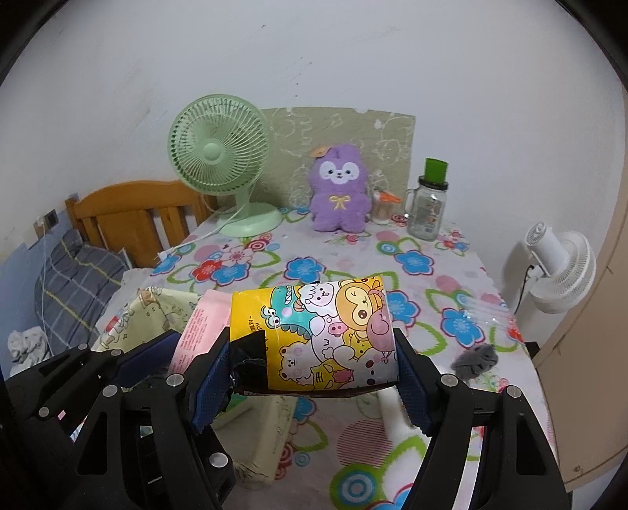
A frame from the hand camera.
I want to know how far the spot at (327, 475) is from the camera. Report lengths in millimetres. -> 168 millimetres or so.
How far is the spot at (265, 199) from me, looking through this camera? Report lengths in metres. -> 0.676 metres from the camera.
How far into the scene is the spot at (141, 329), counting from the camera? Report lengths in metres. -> About 0.227 metres from the camera.
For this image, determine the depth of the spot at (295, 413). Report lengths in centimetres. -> 22.6 centimetres or so.
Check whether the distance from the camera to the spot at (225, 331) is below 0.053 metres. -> no
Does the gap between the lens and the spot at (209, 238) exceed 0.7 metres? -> no
